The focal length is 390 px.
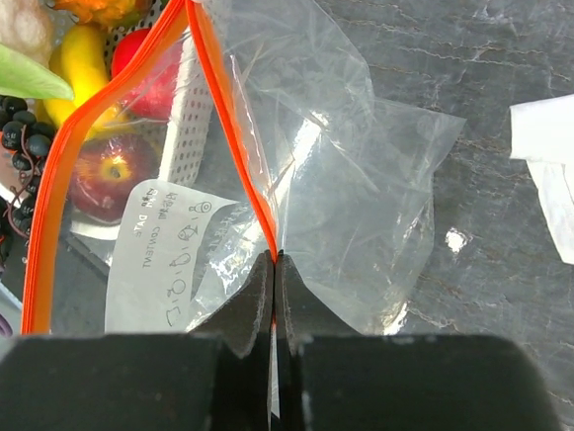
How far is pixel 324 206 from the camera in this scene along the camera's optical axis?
34.1 cm

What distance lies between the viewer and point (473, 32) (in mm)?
293

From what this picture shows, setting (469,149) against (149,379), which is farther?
(469,149)

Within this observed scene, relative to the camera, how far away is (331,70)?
331 mm

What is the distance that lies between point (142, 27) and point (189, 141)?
0.433 ft

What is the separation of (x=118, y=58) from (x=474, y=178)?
0.31 m

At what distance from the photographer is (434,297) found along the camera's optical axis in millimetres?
326

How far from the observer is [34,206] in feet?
1.04

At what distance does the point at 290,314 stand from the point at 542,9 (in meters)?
0.31

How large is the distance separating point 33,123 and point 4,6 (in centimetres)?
9.0

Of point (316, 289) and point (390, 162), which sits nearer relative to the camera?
point (390, 162)

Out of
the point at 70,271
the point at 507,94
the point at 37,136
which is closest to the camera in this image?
the point at 507,94

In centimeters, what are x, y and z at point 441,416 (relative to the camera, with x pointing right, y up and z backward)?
(1.2, -1.6, -3.0)

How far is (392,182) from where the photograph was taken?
0.33m

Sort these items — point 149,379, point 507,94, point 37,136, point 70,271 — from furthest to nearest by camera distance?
point 70,271 > point 37,136 > point 507,94 > point 149,379

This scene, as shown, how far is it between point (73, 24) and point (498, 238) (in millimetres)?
414

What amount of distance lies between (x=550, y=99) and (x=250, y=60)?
23.8 centimetres

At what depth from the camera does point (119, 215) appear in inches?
11.91

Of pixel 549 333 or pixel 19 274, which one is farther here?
pixel 19 274

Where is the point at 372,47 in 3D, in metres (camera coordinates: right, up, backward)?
(0.072, 0.140, -0.320)

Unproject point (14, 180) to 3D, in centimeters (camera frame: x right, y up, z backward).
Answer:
(-27.5, 3.5, -38.1)

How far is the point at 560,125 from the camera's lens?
0.27 metres

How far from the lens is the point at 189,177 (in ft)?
1.14
